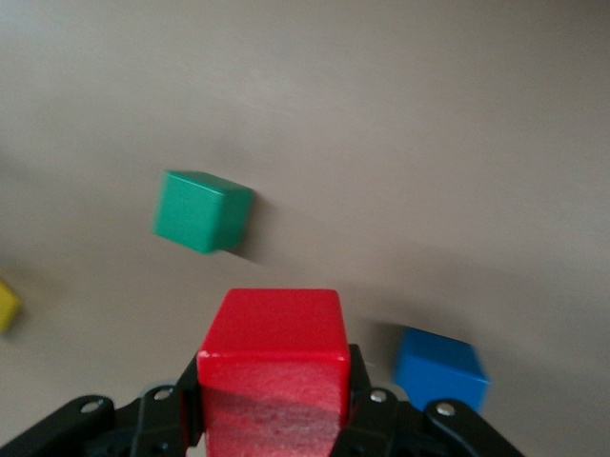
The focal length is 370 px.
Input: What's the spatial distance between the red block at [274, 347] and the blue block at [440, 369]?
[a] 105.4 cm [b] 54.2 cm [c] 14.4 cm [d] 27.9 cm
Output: [c]
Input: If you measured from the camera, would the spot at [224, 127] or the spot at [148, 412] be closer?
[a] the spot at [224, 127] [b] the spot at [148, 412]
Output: [b]
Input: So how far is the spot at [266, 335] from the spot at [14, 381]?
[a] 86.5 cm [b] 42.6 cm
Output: [b]
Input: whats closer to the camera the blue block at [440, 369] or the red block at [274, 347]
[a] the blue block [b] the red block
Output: [b]
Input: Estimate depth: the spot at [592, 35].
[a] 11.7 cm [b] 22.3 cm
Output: [b]
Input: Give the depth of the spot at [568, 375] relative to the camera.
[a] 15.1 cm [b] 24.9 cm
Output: [b]
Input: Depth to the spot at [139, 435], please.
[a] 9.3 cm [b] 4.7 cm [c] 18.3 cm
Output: [a]
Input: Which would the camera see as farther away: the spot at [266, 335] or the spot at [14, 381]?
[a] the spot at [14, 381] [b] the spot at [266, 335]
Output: [a]
